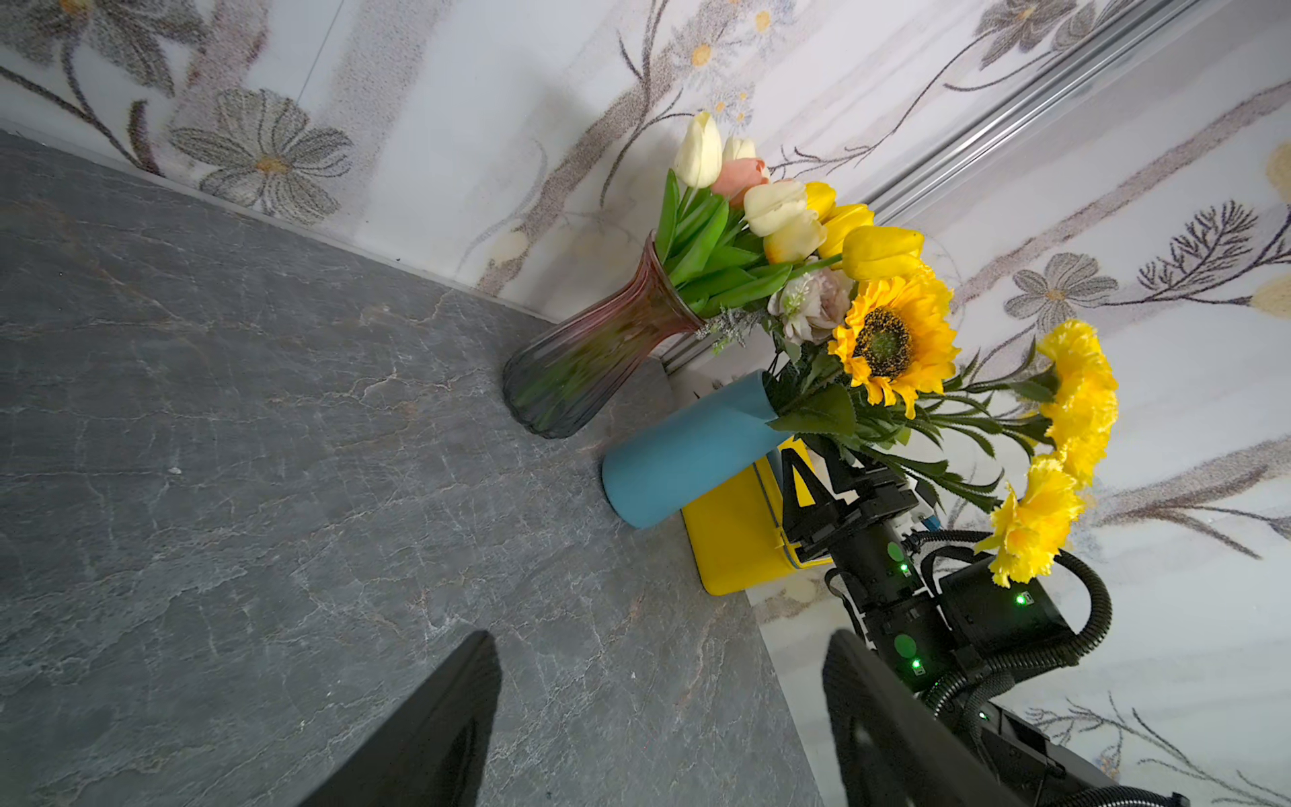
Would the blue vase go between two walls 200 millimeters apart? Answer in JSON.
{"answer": true}
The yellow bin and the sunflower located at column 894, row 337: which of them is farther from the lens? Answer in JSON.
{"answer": "yellow bin"}
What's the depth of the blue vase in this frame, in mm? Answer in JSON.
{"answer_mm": 464}
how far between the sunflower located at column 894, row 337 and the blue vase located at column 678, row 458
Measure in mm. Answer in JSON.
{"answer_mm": 229}
